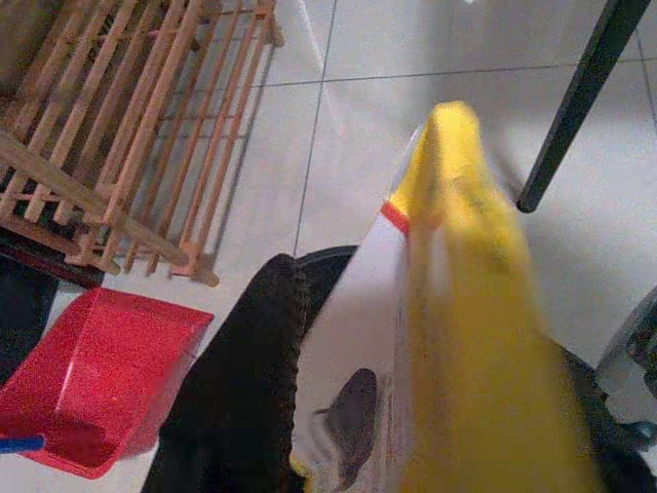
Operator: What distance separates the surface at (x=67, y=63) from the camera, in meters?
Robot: 0.575 m
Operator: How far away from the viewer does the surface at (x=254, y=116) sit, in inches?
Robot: 29.5 in
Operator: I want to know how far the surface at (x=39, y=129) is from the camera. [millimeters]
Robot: 500 mm
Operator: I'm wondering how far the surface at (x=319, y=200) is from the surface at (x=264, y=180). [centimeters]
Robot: 10.6 cm
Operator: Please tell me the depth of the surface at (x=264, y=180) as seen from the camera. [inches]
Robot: 27.5 in
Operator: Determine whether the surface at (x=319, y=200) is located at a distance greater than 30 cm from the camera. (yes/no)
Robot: yes
